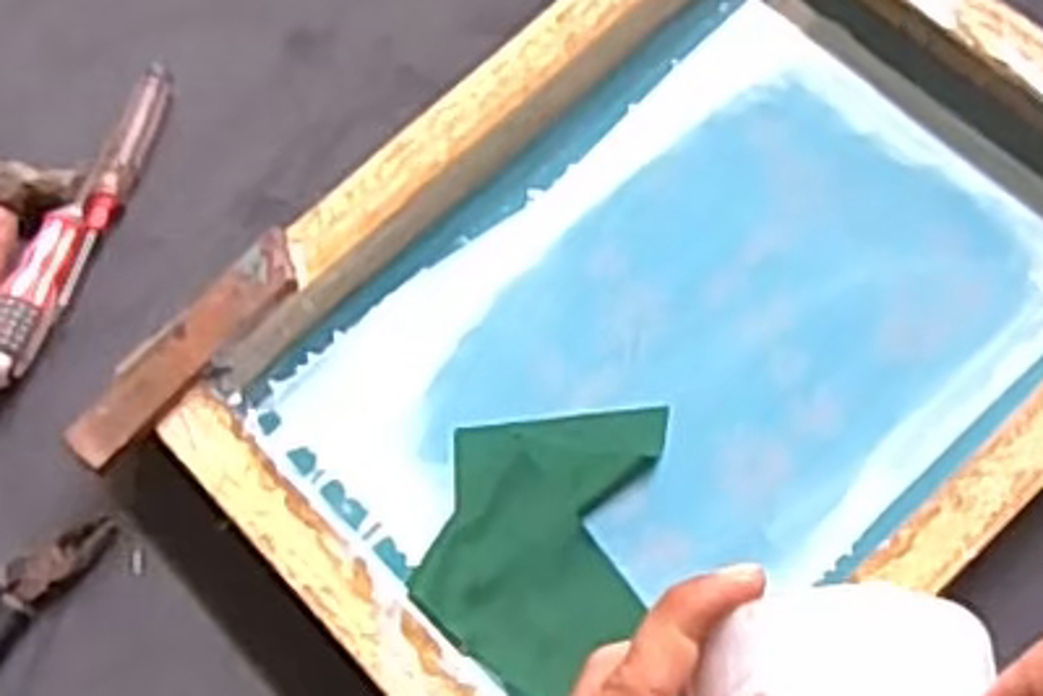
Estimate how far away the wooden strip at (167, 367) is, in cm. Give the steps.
Endpoints: (76, 459), (289, 246)
Actual size ~ 15.5 cm
Apparent size = sqrt((289 - 76)**2 + (459 - 246)**2) = 301 px
Focal length ~ 1540 px
Depth = focal length * actual size / apparent size = 1540 * 15.5 / 301 = 79.3 cm
